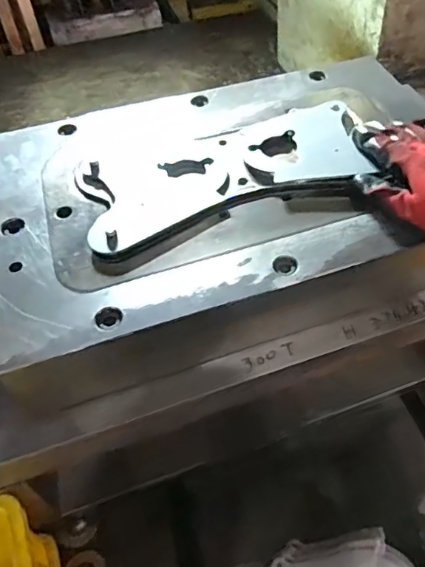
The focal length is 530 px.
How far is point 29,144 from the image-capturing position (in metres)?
0.585

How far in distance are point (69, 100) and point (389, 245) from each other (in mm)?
1387

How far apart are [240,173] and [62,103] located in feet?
4.094

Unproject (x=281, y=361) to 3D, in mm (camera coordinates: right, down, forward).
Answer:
(66, 69, 489)

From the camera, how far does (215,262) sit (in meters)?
0.456

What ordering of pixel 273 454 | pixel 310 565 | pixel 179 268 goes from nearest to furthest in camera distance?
1. pixel 310 565
2. pixel 179 268
3. pixel 273 454

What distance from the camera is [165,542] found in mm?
581

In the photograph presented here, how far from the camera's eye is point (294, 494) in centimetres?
60.1

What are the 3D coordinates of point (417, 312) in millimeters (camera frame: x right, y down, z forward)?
(204, 26, 504)

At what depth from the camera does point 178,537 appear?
1.917 ft

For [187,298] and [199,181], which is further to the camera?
[199,181]

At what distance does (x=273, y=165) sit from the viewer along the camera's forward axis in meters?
0.513

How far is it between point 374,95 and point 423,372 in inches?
13.18

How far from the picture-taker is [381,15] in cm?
97.5

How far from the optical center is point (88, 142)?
572mm

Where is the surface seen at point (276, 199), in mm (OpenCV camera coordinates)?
(62, -83, 493)

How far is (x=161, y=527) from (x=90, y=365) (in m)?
0.218

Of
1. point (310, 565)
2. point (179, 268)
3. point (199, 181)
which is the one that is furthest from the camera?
point (199, 181)

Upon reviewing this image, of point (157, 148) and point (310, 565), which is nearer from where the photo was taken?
point (310, 565)

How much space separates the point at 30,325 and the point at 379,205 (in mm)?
316

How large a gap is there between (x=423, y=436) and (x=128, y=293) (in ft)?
1.308

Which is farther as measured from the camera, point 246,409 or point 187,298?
point 246,409

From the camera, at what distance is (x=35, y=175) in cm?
54.9
